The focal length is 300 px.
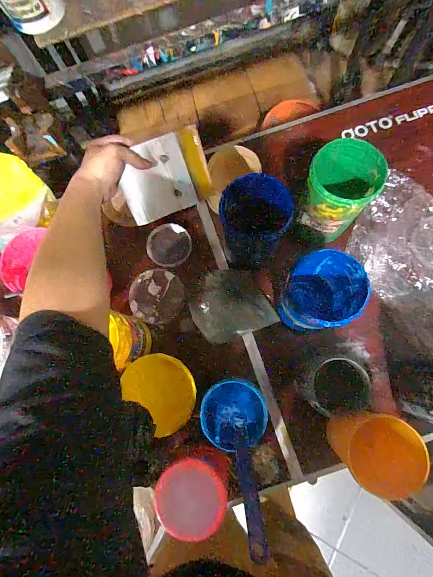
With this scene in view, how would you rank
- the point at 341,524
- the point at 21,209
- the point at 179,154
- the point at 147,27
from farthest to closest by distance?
the point at 341,524 → the point at 147,27 → the point at 21,209 → the point at 179,154

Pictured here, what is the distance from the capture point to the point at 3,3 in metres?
0.508

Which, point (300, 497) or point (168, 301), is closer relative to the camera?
point (168, 301)

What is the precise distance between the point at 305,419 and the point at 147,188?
423 mm

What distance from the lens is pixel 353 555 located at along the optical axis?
3.492ft

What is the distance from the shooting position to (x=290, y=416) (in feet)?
1.557

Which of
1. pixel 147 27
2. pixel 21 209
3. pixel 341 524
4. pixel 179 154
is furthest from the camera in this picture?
pixel 341 524

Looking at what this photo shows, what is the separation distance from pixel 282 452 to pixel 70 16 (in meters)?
0.846

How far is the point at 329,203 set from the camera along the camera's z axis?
400mm

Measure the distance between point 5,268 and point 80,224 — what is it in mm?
164

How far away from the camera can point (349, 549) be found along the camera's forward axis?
107.0 centimetres

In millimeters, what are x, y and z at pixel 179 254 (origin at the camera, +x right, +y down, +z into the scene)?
(-67, -63, 547)

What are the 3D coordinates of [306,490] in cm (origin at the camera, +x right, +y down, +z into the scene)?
(33.2, 74.4, 110.1)

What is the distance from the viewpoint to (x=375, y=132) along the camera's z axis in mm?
576

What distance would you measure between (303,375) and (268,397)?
0.067m

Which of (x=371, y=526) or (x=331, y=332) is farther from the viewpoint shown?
(x=371, y=526)

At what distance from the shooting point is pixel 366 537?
1.086m

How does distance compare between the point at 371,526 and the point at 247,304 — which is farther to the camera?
the point at 371,526

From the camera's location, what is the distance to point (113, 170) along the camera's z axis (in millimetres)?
370

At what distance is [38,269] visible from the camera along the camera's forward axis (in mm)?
276

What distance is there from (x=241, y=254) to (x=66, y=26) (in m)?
0.528

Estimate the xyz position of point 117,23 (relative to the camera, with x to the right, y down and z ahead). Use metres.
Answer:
(-0.182, -0.489, 0.552)

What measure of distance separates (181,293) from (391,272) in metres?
0.355
